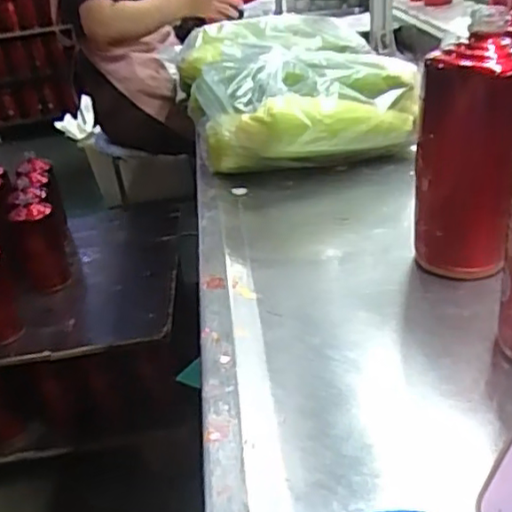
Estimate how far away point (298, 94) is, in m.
0.76
